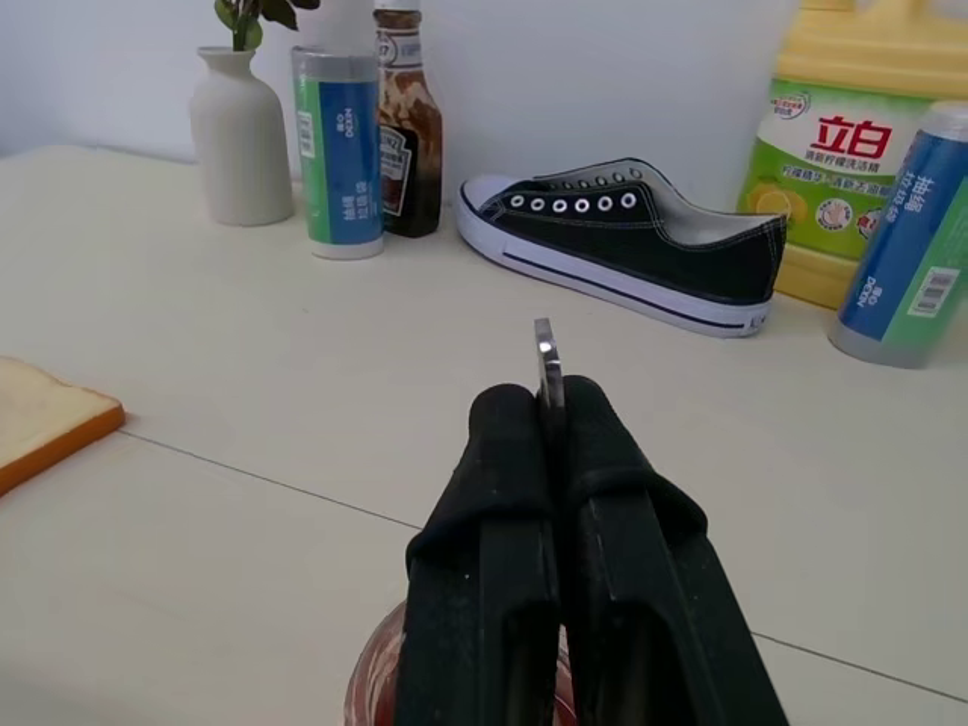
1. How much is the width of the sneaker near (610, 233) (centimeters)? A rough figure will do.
10 centimetres
